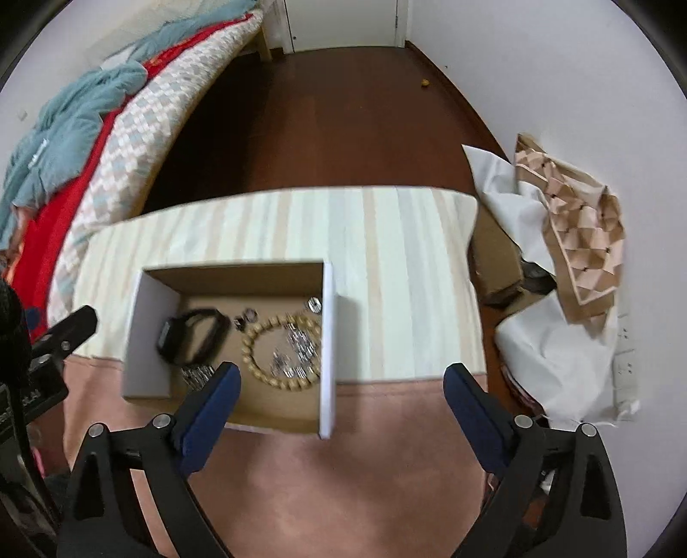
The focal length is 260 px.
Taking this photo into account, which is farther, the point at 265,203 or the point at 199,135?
the point at 199,135

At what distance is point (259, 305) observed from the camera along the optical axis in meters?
0.250

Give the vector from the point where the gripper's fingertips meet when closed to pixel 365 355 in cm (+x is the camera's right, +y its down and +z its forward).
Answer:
(2.0, 2.1, 10.3)

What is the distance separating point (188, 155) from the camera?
99.1 cm

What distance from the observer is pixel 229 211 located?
29.3 centimetres

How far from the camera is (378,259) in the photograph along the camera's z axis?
263 millimetres

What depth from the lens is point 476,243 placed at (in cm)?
64.8

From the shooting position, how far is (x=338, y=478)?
0.194m

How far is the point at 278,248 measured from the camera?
27.2cm

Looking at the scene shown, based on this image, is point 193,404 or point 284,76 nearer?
point 193,404

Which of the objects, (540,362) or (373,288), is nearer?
(373,288)

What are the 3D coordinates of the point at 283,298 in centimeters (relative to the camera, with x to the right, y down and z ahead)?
(-5.6, 0.6, 25.1)

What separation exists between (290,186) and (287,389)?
81.0cm

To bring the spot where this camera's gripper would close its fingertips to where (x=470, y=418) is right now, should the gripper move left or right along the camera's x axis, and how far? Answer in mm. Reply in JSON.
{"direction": "right", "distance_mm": 45}

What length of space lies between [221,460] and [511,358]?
633 mm

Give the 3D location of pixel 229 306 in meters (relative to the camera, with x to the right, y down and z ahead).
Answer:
(-0.113, 0.015, 0.251)

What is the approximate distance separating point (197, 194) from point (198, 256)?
822 mm

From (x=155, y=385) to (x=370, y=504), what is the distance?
233mm

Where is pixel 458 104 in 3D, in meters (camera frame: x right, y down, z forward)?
(0.613, -0.978, 1.024)

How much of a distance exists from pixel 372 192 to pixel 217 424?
0.281 metres

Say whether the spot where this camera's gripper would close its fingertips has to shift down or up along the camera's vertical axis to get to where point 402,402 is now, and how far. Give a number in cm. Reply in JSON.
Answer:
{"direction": "down", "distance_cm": 6.2}

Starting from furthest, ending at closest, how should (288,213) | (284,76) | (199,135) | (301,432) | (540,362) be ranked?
(284,76)
(199,135)
(540,362)
(288,213)
(301,432)

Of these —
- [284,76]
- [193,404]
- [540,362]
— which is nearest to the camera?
[193,404]

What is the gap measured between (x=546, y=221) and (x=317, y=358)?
2.246 ft

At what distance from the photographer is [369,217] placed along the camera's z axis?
0.920 feet

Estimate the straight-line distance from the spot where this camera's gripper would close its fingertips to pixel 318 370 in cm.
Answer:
10.1

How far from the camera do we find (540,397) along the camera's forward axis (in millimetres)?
433
